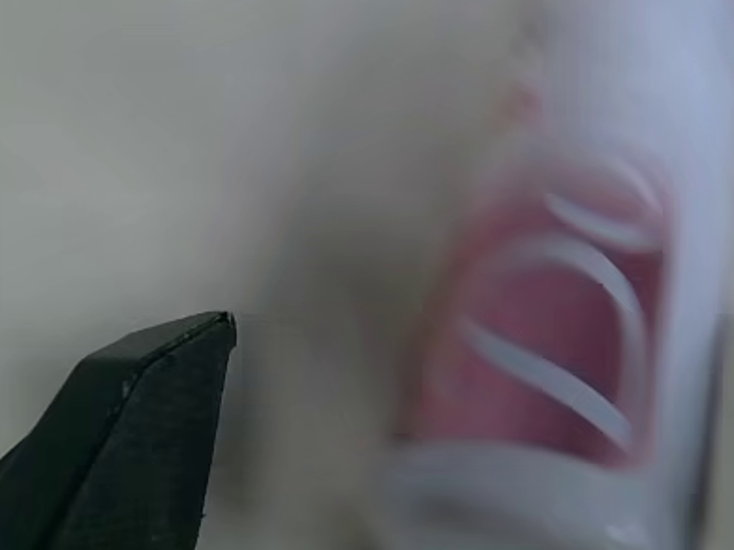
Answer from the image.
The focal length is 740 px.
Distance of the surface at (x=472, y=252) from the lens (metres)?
0.083

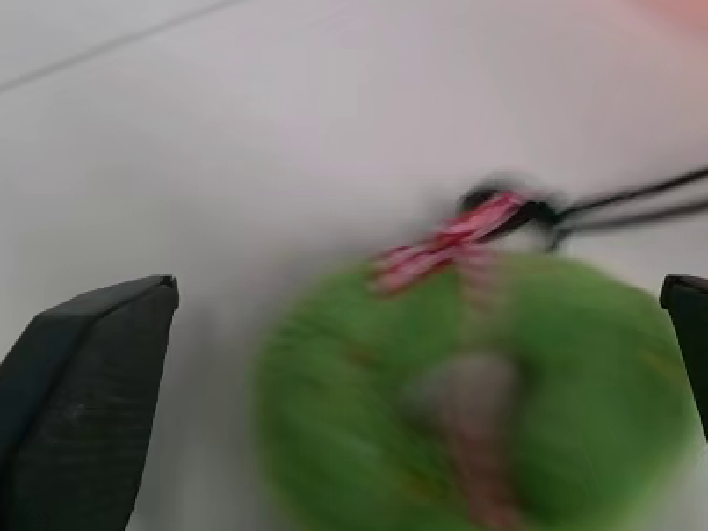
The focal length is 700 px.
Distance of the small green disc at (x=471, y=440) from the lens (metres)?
0.103

